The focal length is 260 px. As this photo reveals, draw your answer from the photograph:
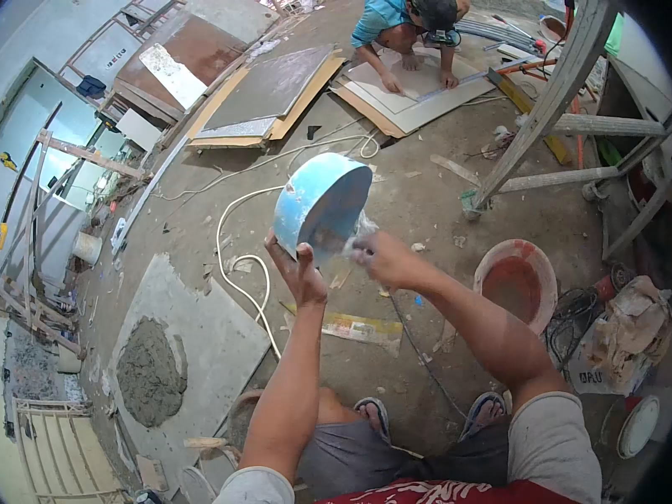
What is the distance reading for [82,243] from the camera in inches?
71.64

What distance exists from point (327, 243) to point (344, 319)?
17.57 inches

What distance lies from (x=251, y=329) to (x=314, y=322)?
24.02 inches

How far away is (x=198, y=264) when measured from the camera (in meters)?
1.138

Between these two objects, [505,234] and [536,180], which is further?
[505,234]

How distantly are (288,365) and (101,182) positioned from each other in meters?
4.833

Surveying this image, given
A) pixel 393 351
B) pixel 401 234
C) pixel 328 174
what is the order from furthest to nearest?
pixel 401 234 → pixel 393 351 → pixel 328 174

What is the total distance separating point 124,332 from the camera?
1.183 meters

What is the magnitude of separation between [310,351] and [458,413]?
0.525 meters

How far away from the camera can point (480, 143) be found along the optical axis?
84.8 cm

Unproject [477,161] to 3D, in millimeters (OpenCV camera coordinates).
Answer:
(535, -334, 823)

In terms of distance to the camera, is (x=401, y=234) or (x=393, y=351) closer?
(x=393, y=351)

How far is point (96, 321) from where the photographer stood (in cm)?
153.4

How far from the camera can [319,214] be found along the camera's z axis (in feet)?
1.358

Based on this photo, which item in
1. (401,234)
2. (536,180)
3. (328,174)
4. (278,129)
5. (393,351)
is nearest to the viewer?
(328,174)

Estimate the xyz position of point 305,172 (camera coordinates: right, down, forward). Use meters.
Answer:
(-0.036, -0.096, 0.302)

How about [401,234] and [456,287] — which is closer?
[456,287]

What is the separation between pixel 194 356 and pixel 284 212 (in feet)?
3.121

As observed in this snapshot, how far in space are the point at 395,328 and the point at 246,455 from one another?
0.568 meters

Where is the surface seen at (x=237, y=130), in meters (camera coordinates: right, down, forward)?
(-0.552, -0.701, 1.287)

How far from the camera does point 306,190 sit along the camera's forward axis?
0.953ft

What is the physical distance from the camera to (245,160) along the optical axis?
4.258 feet

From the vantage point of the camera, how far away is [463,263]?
28.54 inches
